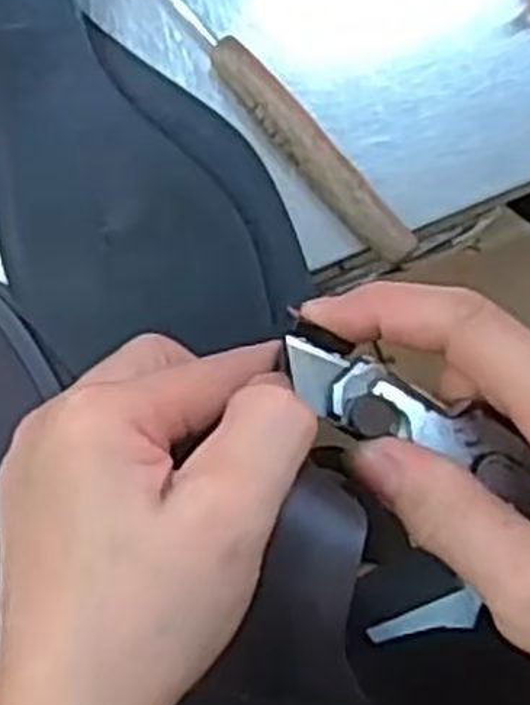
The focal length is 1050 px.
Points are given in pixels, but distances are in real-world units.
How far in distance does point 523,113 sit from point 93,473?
0.701 feet

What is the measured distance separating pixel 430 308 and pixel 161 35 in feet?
0.544

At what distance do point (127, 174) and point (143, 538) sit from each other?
16.3cm

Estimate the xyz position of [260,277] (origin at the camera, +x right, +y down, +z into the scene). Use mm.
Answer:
(-2, -27, 372)

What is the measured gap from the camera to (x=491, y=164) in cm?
37.4

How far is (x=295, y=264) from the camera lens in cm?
37.6

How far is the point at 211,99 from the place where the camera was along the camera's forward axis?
1.243 feet

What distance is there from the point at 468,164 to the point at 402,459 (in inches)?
5.31

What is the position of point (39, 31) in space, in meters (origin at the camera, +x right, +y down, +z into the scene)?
(-0.079, -0.113, 0.359)

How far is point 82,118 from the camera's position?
1.195ft

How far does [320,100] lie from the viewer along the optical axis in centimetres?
37.7

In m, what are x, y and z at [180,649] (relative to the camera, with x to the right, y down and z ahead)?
(-0.020, 0.069, 0.247)

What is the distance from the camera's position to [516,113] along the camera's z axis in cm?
37.4

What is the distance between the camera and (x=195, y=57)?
1.250 ft

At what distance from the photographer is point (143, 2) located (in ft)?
1.249

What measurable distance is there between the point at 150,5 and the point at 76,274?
0.105 meters

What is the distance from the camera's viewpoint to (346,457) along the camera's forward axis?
29.6cm
